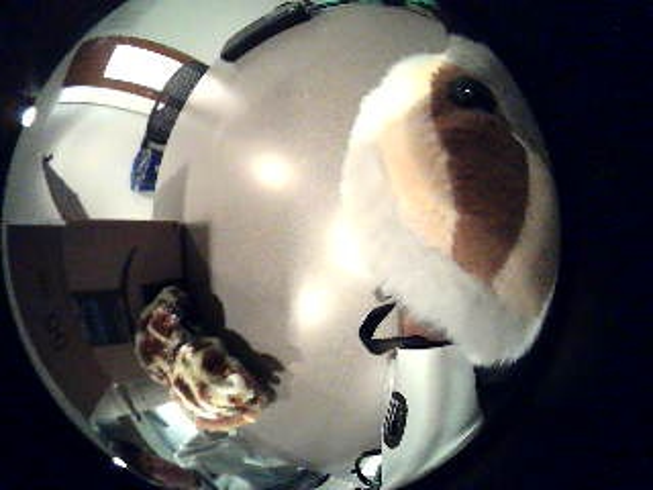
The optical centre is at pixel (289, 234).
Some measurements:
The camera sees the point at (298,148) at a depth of 9.6 cm.
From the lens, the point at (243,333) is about 12.1 cm away.
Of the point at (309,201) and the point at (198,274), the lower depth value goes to the point at (309,201).
